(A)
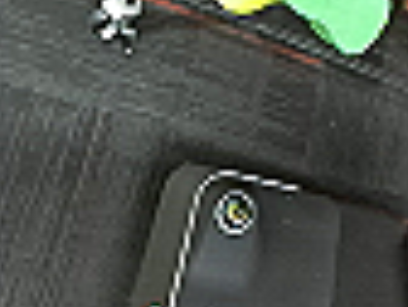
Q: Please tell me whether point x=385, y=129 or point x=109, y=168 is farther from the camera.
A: I think point x=385, y=129.
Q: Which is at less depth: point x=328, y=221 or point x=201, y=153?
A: Looks like point x=328, y=221.
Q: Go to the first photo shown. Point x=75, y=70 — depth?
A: It's about 81.2 centimetres away.
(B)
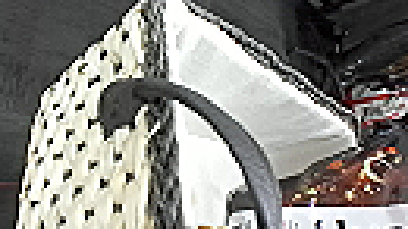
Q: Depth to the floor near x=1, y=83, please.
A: That's 69.3 centimetres.
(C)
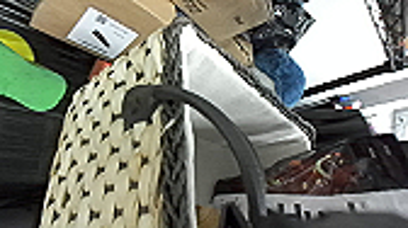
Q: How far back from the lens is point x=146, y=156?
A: I'd estimate 13.8 centimetres.
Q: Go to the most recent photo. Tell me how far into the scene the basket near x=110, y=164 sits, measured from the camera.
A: About 15.5 centimetres from the camera.
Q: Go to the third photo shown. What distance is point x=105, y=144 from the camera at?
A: 16.5 centimetres from the camera.
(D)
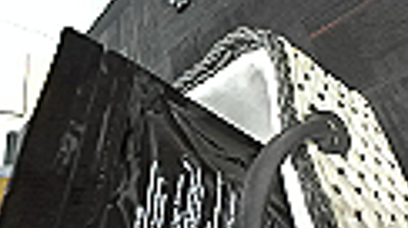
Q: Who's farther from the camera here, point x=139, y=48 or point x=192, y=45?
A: Point x=139, y=48 is further.
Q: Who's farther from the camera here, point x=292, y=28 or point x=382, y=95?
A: Point x=292, y=28 sits farther back.
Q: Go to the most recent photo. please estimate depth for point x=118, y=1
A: 184.8 centimetres or so.
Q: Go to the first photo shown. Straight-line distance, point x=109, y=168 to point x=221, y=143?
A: The distance is about 21.8 centimetres.
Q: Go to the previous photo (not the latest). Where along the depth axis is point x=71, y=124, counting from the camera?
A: Approximately 20.1 centimetres.
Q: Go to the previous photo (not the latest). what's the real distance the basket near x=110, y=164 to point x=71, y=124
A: It's about 7.7 centimetres.
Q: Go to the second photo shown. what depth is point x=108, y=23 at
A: It's about 96.4 centimetres away.
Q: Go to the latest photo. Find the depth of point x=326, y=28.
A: Its depth is about 88.6 centimetres.
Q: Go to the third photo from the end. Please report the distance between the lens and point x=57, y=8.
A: Roughly 84.9 centimetres from the viewpoint.
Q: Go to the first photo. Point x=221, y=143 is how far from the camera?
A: 87.7 centimetres from the camera.
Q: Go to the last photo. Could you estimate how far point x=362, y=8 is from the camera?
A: It's roughly 81.6 centimetres from the lens.
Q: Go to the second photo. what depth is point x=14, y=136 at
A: About 68.2 centimetres.
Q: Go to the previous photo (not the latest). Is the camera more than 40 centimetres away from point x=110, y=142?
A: nope
